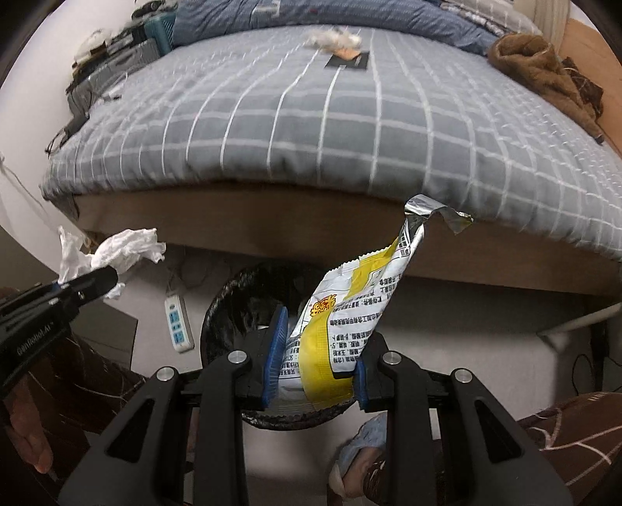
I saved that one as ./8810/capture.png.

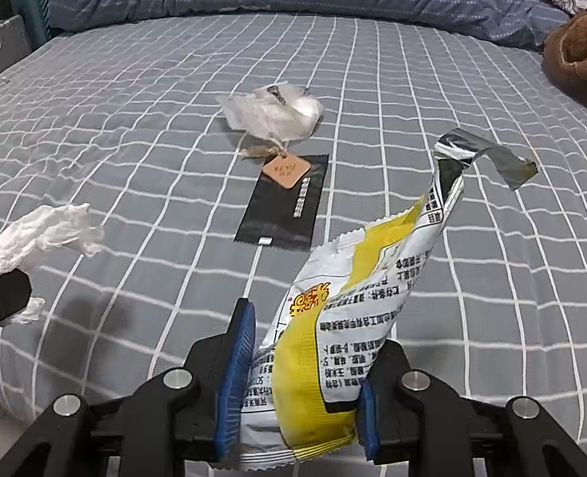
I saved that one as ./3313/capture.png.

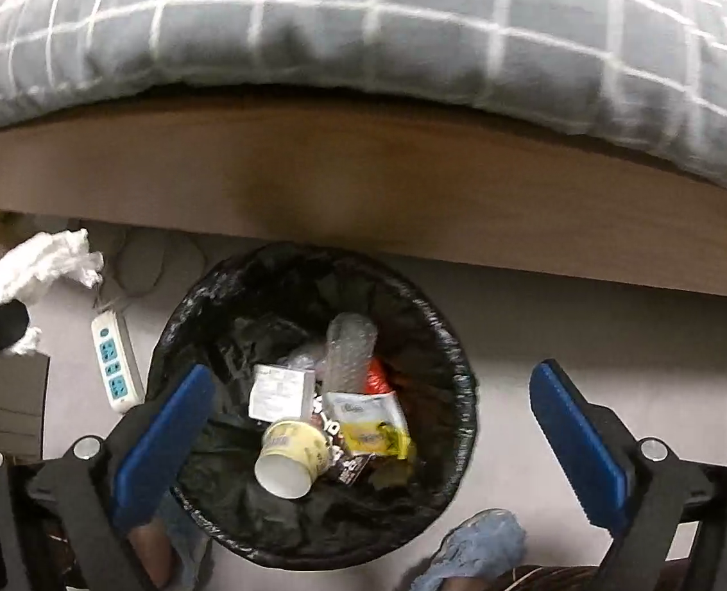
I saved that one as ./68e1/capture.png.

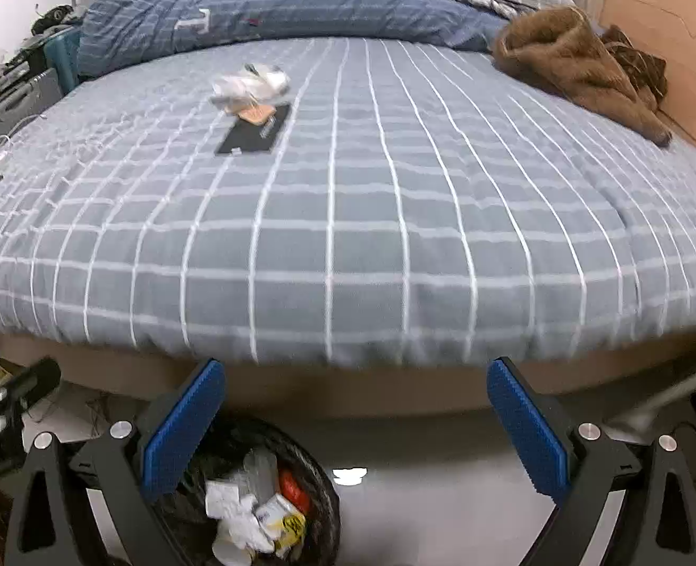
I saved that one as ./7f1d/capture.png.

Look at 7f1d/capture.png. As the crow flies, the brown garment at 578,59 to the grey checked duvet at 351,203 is 69.8 centimeters.
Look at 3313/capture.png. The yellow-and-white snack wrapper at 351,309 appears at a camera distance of 8.6 centimeters.
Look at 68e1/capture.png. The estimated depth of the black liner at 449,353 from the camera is 31.5 centimeters.
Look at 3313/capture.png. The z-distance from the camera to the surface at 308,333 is 9.1 centimeters.
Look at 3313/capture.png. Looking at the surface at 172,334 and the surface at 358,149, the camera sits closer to the surface at 172,334.
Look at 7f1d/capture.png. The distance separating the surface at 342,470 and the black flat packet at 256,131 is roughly 58.8 centimeters.
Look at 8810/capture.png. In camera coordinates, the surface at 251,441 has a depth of 45.8 centimeters.
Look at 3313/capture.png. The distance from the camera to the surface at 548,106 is 47.5 centimeters.
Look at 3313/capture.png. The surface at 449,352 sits 21.1 centimeters from the camera.
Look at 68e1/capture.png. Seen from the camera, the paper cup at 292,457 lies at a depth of 40.0 centimeters.
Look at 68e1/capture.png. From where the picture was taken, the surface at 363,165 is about 23.0 centimeters away.
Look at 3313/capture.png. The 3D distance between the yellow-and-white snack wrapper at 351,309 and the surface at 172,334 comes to 17.8 centimeters.
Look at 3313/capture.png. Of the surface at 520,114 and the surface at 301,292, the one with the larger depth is the surface at 520,114.
